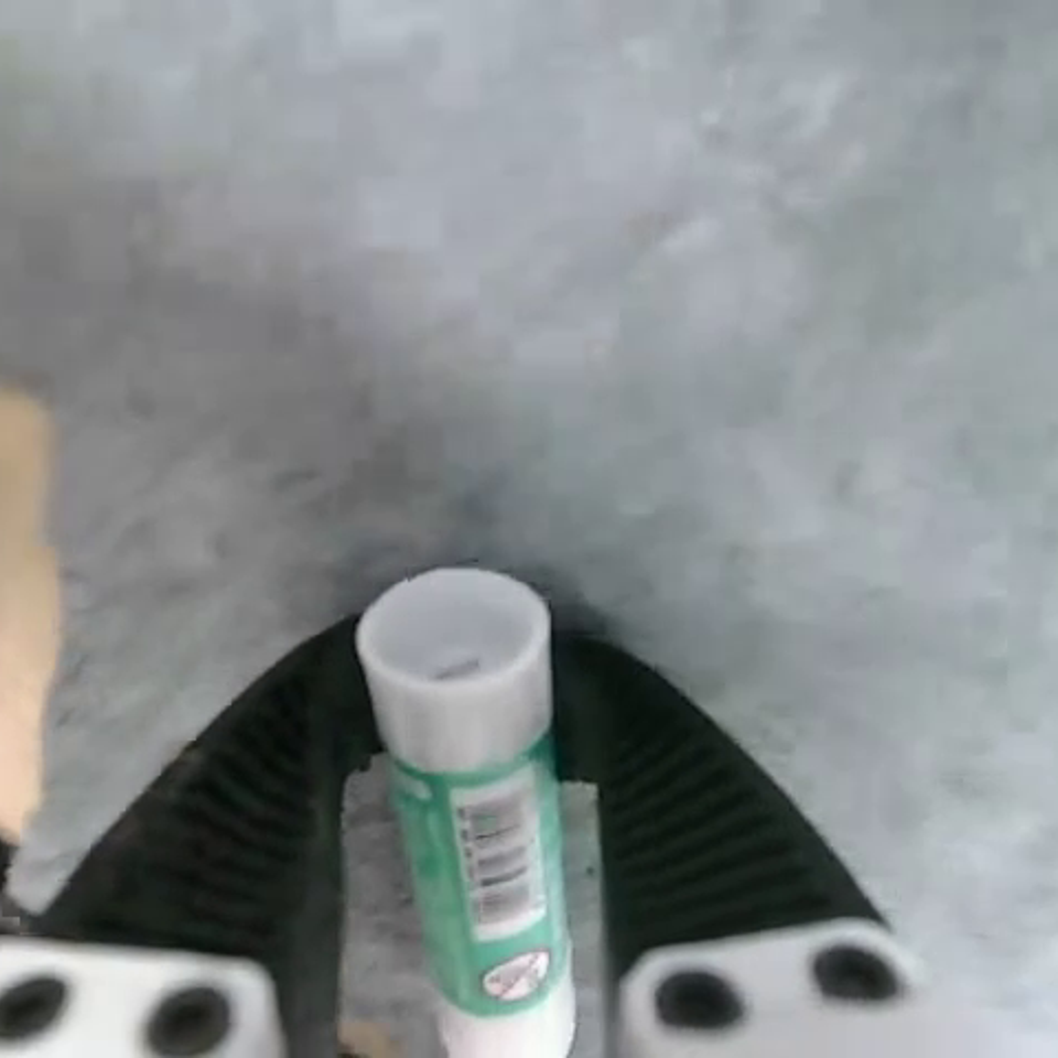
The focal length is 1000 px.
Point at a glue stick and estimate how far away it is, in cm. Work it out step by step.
Location: (452, 644)
Opposite edges: (400, 819), (558, 809)
Size in pixels = sqrt((558 - 400)^2 + (819 - 809)^2) = 158 px
Real size: about 1.9 cm
Distance = focal length * real size / size in pixels = 1000 * 1.9 / 158 = 12.0 cm
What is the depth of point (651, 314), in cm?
10.5
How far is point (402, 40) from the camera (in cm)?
9.3
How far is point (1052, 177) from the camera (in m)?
0.096
